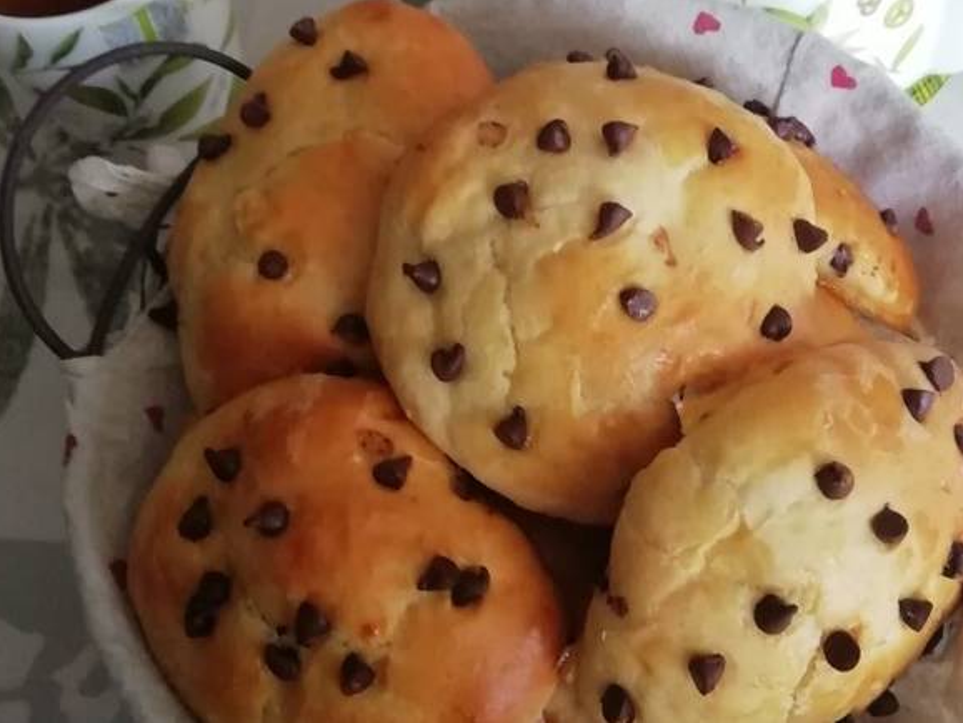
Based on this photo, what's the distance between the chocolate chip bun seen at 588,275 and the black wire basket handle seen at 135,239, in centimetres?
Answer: Approx. 13.9 centimetres
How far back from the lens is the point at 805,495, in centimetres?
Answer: Approx. 47.0 centimetres
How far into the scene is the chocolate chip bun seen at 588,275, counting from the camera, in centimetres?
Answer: Approx. 48.7 centimetres
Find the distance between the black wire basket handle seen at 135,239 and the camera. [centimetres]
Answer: Approx. 55.4 centimetres
